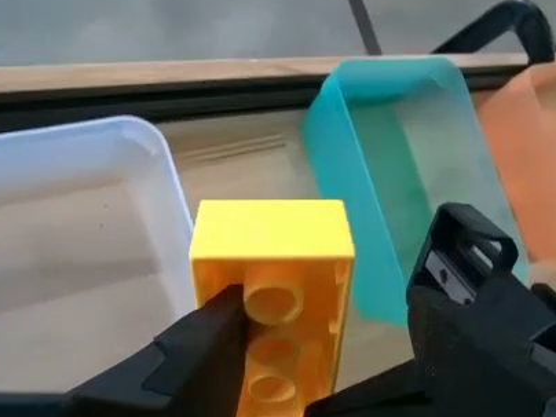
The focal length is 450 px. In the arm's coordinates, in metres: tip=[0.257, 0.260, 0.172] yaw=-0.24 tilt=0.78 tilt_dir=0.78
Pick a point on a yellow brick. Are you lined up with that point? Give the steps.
Yellow brick: pixel (271, 277)
Spot straight below the gripper: (336, 308)
Gap right in the image ≈ -0.021 m
Gap up in the image ≈ 0.004 m
Image right, in the arm's axes = (cos(yaw), sin(yaw)) = (cos(-0.24), sin(-0.24)) = (0.971, -0.238)
Image up, in the arm's axes = (-sin(yaw), cos(yaw)) = (0.238, 0.971)
Move = gap right × image right + gap up × image up = -0.021 × (0.971, -0.238) + 0.004 × (0.238, 0.971) = (-0.019, 0.009) m
Goal = tip + move = (0.257, 0.260) + (-0.019, 0.009) = (0.238, 0.269) m
Distance to move = √((-0.019)² + 0.009²) = 0.021 m
Lined up (within 0.02 m)? 0.021 ≥ 0.02, so no
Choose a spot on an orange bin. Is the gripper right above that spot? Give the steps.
Orange bin: pixel (541, 143)
Spot straight below the gripper: (336, 308)
Gap right in the image ≈ 0.304 m
Gap up in the image ≈ 0.178 m
Image right, in the arm's axes = (cos(yaw), sin(yaw)) = (cos(-0.24), sin(-0.24)) = (0.971, -0.238)
Image up, in the arm's axes = (-sin(yaw), cos(yaw)) = (0.238, 0.971)
Move = gap right × image right + gap up × image up = 0.304 × (0.971, -0.238) + 0.178 × (0.238, 0.971) = (0.338, 0.100) m
Goal = tip + move = (0.257, 0.260) + (0.338, 0.100) = (0.595, 0.360) m
Distance to move = √(0.338² + 0.100²) = 0.352 m
Lined up (within 0.02 m)? 0.352 ≥ 0.02, so no
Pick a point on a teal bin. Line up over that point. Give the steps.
Teal bin: pixel (405, 143)
Spot straight below the gripper: (336, 308)
Gap right in the image ≈ 0.190 m
Gap up in the image ≈ 0.175 m
Image right, in the arm's axes = (cos(yaw), sin(yaw)) = (cos(-0.24), sin(-0.24)) = (0.971, -0.238)
Image up, in the arm's axes = (-sin(yaw), cos(yaw)) = (0.238, 0.971)
Move = gap right × image right + gap up × image up = 0.190 × (0.971, -0.238) + 0.175 × (0.238, 0.971) = (0.226, 0.125) m
Goal = tip + move = (0.257, 0.260) + (0.226, 0.125) = (0.483, 0.385) m
Distance to move = √(0.226² + 0.125²) = 0.258 m
Already lined up (within 0.02 m)? 0.258 ≥ 0.02, so no
